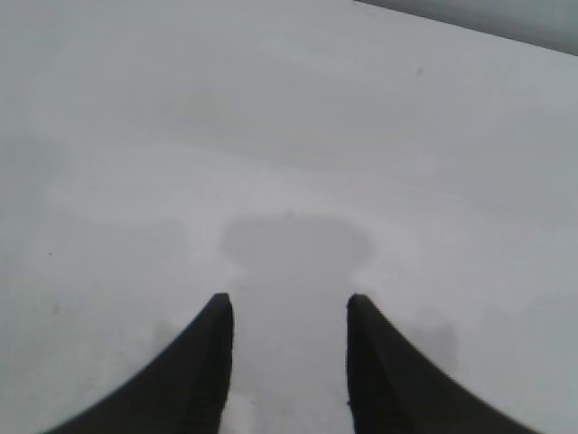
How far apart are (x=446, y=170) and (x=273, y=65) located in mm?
129

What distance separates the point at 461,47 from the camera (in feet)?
1.05

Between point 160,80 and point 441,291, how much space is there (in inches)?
8.37

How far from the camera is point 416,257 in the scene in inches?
10.40

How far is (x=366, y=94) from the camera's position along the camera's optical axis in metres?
0.30

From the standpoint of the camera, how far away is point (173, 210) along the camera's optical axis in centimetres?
26.6

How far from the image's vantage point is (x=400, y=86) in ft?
0.99

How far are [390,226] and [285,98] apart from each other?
0.343 ft

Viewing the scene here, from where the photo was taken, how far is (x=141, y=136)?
0.28 meters

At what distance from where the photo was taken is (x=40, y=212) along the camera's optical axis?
10.52 inches

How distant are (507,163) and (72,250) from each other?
0.26 m

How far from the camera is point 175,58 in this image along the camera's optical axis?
0.30m

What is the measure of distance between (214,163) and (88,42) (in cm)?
11.9

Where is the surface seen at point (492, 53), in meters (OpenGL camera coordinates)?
(0.138, 0.105, -0.321)

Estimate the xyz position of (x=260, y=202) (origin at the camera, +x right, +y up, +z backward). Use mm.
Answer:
(-18, 3, -270)

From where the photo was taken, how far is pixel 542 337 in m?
0.25

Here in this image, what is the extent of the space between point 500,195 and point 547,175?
0.04m

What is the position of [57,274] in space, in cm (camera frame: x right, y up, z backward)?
(-13.1, -3.8, -26.1)
